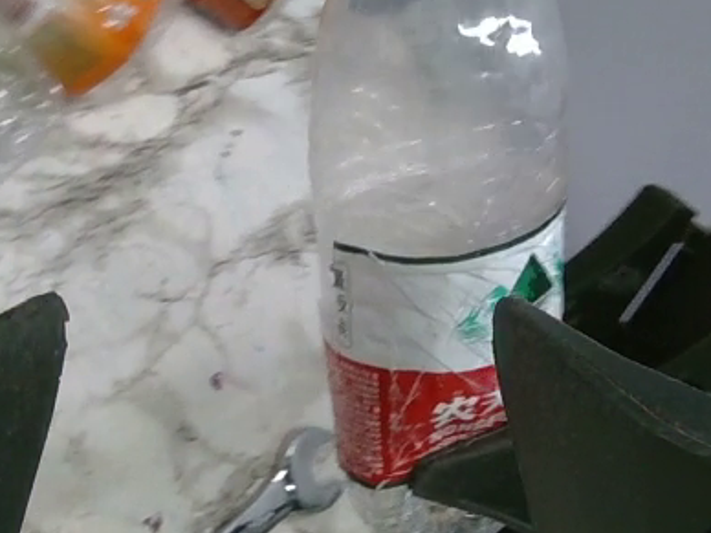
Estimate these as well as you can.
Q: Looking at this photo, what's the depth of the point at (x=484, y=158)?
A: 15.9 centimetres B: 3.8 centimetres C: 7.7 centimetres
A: A: 15.9 centimetres
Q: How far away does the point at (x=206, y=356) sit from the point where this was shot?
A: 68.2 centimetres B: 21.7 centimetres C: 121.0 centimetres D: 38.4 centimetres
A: D: 38.4 centimetres
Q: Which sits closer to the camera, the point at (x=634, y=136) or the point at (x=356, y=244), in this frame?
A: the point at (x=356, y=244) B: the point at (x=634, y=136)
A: A: the point at (x=356, y=244)
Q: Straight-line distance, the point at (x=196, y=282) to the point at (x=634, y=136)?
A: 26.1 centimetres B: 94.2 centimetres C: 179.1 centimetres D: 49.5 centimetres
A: D: 49.5 centimetres
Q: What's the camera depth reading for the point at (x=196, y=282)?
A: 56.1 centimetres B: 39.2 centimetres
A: B: 39.2 centimetres
